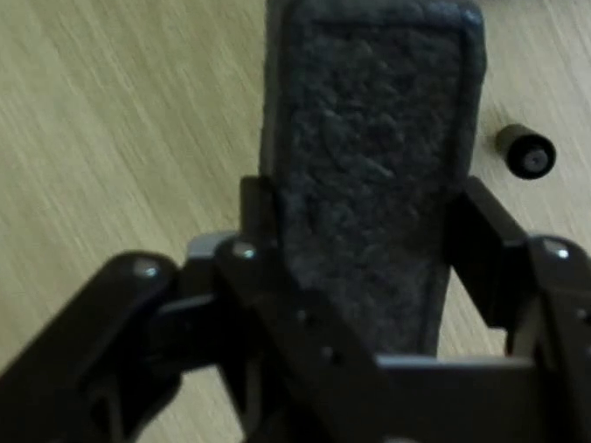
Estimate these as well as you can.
* **the small black cylindrical cap located at 528,151_width (cm):** 2.4
* **the small black cylindrical cap located at 528,151 distance from viewpoint (cm):** 24.2
